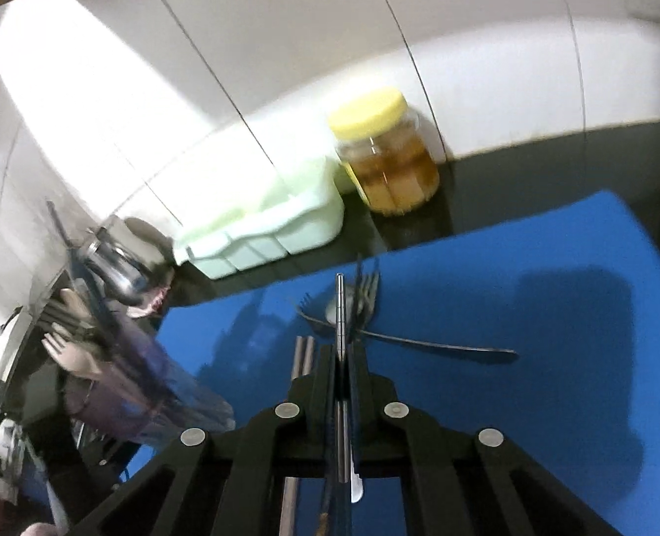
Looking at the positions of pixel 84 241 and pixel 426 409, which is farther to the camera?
pixel 84 241

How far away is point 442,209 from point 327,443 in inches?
10.19

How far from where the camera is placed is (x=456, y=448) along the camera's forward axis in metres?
0.063

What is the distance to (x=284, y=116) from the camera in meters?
0.312

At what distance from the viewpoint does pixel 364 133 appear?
0.239m

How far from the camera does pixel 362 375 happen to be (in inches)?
3.67

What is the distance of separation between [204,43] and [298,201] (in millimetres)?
217

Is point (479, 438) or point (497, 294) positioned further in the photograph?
point (497, 294)

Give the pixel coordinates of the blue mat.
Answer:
[564, 336]

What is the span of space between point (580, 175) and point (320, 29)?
11.79 inches

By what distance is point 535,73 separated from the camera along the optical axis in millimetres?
222

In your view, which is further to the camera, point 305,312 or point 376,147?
point 305,312

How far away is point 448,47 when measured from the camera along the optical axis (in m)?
0.229

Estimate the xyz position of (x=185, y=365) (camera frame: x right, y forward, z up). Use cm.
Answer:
(-16.6, 30.7, -11.0)

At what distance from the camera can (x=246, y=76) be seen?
27.7 cm

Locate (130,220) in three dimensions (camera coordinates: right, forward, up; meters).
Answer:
(-0.353, 0.449, 0.085)

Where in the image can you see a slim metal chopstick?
[340,315]

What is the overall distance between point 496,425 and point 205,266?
35.8 cm

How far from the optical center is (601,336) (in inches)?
5.24
